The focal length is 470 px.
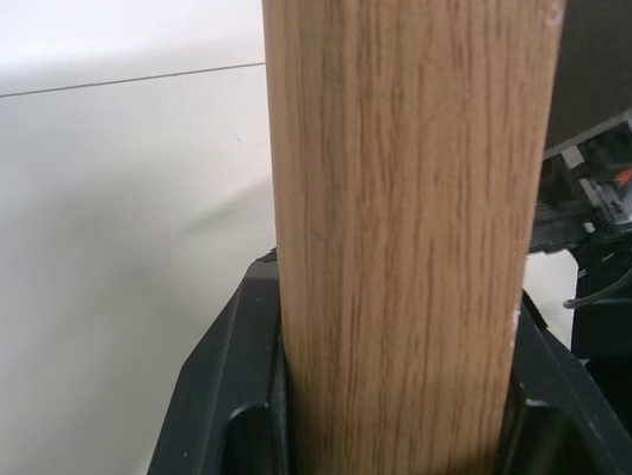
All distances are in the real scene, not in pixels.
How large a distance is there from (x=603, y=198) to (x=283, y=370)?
16.2 cm

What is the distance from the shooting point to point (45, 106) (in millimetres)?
231

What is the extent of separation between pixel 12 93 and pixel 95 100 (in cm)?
4.0

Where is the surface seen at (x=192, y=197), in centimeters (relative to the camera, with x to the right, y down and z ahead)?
(-6.8, -2.2, 26.1)

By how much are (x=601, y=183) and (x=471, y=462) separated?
150 mm

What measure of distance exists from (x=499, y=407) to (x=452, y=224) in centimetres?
2.5

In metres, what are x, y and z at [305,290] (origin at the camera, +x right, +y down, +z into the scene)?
(-0.001, 0.007, 0.059)

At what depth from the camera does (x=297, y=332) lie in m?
0.06

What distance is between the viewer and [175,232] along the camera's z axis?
0.795 ft

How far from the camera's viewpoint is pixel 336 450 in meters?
0.06

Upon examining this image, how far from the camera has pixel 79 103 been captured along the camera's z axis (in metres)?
0.24

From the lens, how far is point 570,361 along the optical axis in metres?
0.07

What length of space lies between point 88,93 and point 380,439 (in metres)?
0.25

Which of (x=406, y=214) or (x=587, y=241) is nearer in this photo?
(x=406, y=214)

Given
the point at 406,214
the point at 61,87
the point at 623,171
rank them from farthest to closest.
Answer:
the point at 61,87 → the point at 623,171 → the point at 406,214

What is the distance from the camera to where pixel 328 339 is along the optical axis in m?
0.06

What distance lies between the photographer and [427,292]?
57 mm

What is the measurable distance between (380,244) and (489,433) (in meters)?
0.03

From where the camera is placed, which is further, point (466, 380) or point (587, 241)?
point (587, 241)

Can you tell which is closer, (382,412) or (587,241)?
(382,412)

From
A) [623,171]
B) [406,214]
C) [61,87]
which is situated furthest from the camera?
[61,87]

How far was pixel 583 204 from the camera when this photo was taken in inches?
7.07

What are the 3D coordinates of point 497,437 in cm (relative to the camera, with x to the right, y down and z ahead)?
(2.4, 2.7, 6.2)
